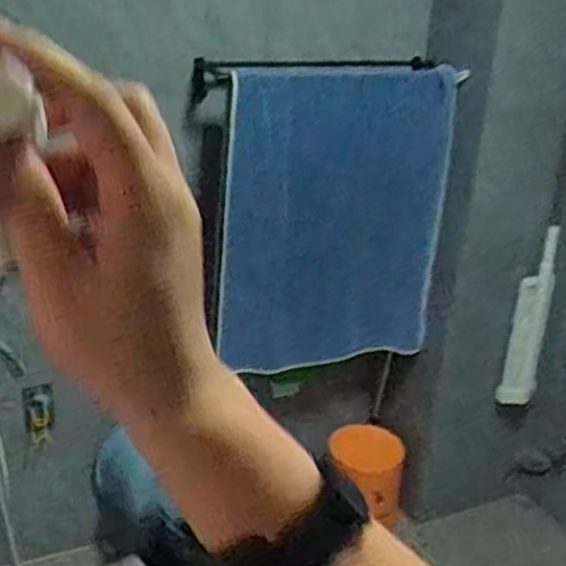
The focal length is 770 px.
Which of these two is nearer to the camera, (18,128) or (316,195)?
(18,128)

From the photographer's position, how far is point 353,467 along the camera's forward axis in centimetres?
205.1

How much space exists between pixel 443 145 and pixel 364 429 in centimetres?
77.4

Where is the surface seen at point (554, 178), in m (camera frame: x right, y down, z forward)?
(0.642, -0.247, 1.847)

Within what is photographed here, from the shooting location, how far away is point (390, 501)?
2088 millimetres

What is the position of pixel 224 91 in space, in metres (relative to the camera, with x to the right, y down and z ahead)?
(-0.120, -0.394, 1.596)

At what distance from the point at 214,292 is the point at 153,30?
57.2 cm

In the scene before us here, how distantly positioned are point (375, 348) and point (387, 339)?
4.0 centimetres

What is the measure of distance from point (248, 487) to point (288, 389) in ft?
5.79

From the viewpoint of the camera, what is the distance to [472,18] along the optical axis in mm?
1714

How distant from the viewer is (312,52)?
179.6cm

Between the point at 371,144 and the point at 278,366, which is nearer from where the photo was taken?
the point at 371,144

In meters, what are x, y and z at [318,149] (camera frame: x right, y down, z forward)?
(0.081, -0.305, 1.778)

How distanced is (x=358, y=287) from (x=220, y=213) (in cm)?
47.2

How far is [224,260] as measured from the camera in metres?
1.75

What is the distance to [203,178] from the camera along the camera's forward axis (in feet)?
5.75

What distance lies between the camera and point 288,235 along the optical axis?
1841mm

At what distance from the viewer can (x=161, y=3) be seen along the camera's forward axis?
1.57 metres

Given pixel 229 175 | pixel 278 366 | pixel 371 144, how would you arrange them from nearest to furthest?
1. pixel 229 175
2. pixel 371 144
3. pixel 278 366

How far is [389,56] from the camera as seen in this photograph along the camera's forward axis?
190.8 centimetres

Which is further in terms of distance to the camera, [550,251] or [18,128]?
[550,251]

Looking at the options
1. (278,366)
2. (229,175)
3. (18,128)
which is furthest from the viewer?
(278,366)

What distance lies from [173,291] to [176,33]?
4.792ft
